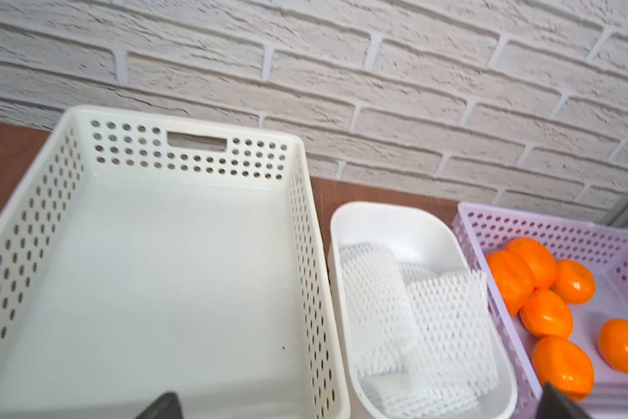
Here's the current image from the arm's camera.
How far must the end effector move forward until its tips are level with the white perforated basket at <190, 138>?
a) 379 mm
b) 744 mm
a)
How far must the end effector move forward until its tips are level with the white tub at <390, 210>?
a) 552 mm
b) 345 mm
b)
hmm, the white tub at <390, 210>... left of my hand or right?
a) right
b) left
a)
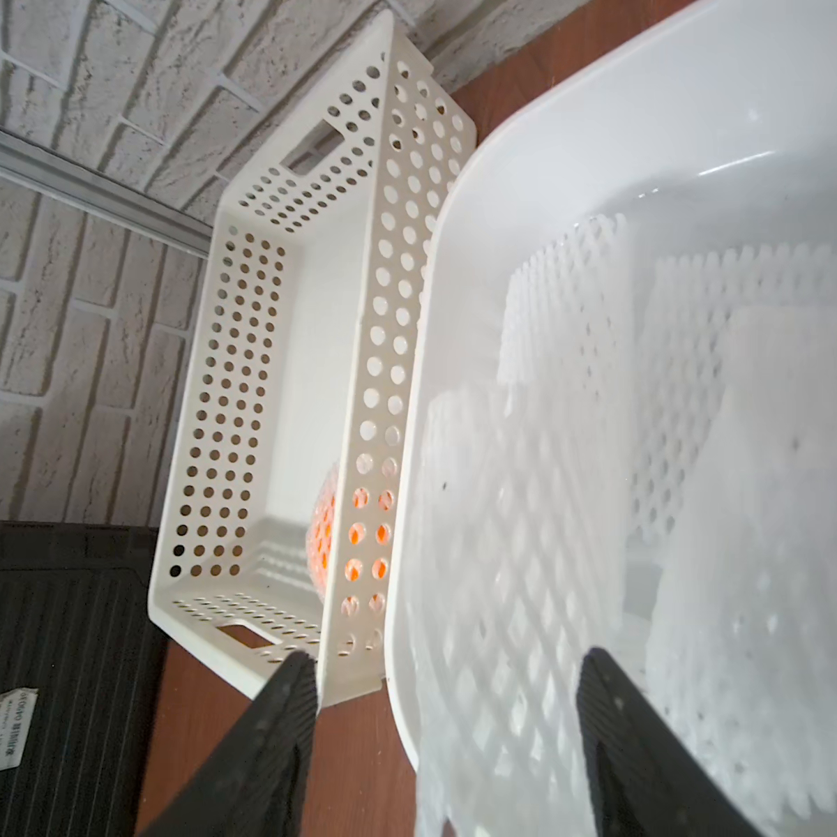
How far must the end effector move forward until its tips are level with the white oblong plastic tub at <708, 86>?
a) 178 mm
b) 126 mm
b)
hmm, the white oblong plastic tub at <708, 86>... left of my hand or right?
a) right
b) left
a)
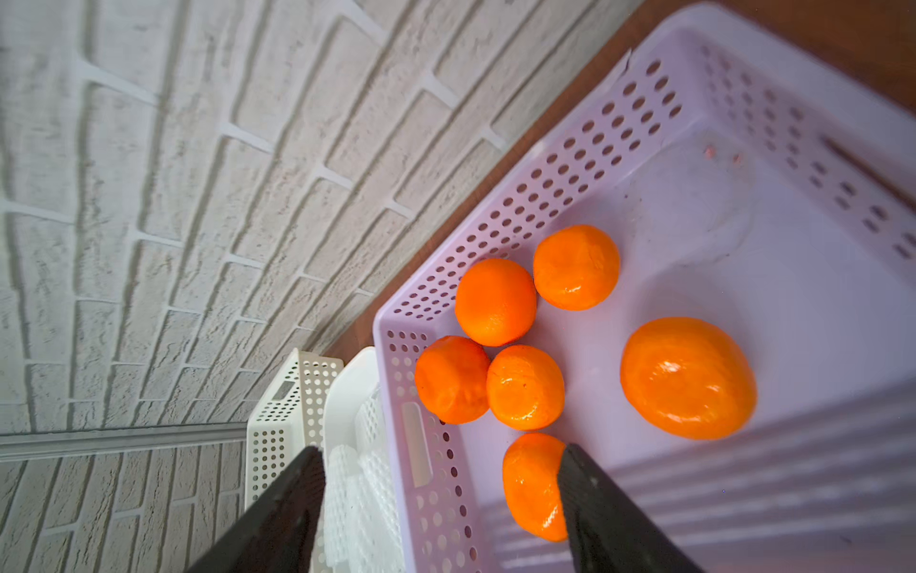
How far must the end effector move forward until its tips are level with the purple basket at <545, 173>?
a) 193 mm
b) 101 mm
a)
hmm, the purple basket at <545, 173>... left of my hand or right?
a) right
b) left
a)
